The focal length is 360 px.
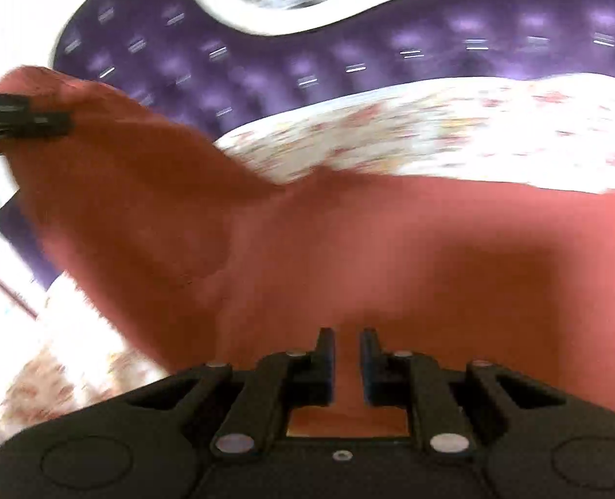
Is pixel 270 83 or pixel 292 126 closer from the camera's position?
pixel 292 126

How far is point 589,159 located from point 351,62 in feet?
1.337

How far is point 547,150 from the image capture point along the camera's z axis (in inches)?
10.61

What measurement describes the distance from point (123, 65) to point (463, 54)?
67.2 centimetres

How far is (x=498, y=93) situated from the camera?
0.381m

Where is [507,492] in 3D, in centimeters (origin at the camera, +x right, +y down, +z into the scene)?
(2.8, 3.6, 3.8)

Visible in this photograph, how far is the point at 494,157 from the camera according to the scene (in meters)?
0.297

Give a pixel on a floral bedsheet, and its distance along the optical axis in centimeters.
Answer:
[487, 129], 33.4 centimeters

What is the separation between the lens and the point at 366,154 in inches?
15.56

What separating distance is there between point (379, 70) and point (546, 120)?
286 millimetres

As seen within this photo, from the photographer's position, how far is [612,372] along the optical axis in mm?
127

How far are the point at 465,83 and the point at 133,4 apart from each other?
677 mm

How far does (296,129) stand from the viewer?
0.542m

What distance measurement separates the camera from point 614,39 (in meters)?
0.279

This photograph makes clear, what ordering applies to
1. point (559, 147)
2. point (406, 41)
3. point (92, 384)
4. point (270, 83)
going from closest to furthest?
point (559, 147) < point (92, 384) < point (406, 41) < point (270, 83)

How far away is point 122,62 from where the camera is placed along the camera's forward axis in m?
0.641

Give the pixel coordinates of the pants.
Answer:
(438, 246)

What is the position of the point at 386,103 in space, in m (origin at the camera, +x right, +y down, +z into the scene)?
(0.107, -0.205, 0.472)

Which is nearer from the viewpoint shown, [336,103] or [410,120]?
[410,120]
